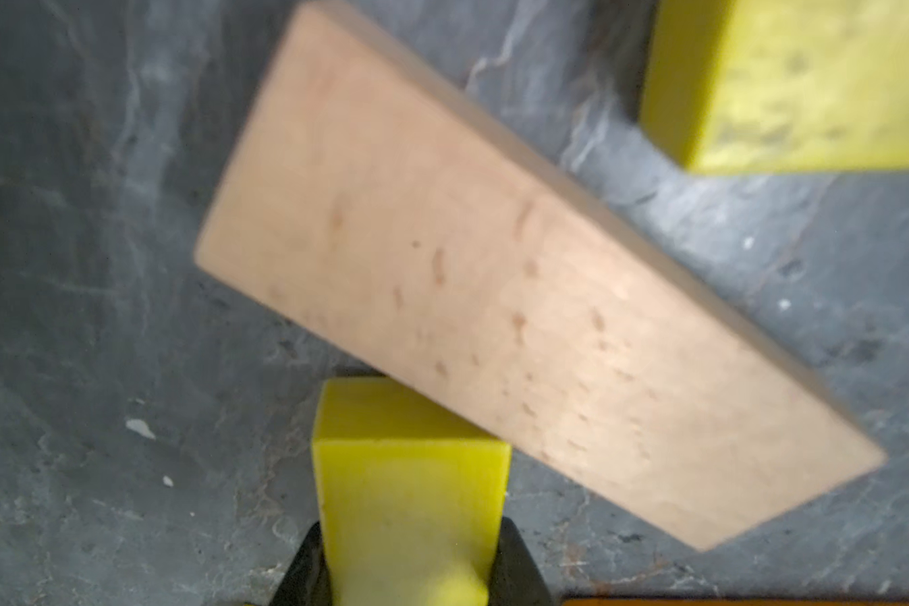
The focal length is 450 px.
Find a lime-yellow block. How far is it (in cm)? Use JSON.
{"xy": [411, 472], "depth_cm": 6.8}
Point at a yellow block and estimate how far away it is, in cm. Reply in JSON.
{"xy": [857, 34], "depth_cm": 3.7}
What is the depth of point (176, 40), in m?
0.052
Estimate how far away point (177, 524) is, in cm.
10.8
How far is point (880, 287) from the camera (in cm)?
6.3
